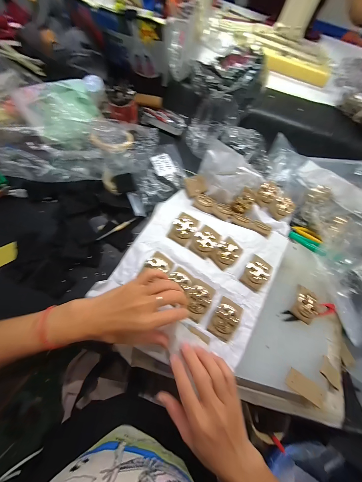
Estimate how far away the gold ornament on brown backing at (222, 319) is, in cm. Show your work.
Endpoints: (235, 303), (216, 337)
Physical size ≈ 6.5 cm
Apparent size = √((235 - 216)² + (337 - 303)²) = 39 px
Focal length ≈ 180 px
Distance = focal length · physical size / apparent size = 180 · 6.5 / 39 = 30.0 cm
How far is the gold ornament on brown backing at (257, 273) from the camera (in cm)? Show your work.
Endpoints: (265, 261), (246, 287)
Physical size ≈ 5.9 cm
Apparent size = √((265 - 246)² + (287 - 261)²) = 32 px
Distance = focal length · physical size / apparent size = 180 · 5.9 / 32 = 33.2 cm
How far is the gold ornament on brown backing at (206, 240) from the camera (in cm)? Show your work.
Endpoints: (213, 229), (195, 253)
Physical size ≈ 5.6 cm
Apparent size = √((213 - 195)² + (253 - 229)²) = 30 px
Distance = focal length · physical size / apparent size = 180 · 5.6 / 30 = 33.6 cm
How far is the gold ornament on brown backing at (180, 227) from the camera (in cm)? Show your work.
Endpoints: (190, 216), (175, 242)
Physical size ≈ 5.8 cm
Apparent size = √((190 - 175)² + (242 - 216)²) = 30 px
Distance = focal length · physical size / apparent size = 180 · 5.8 / 30 = 34.8 cm
